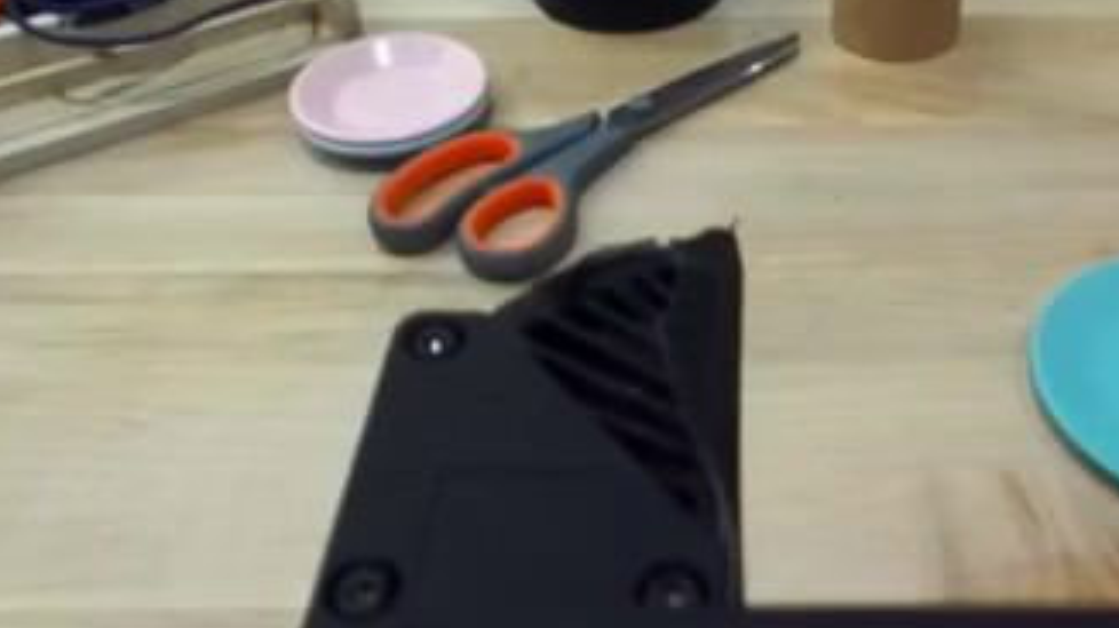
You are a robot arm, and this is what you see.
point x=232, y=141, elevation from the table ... 0 inches
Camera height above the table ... 12 inches
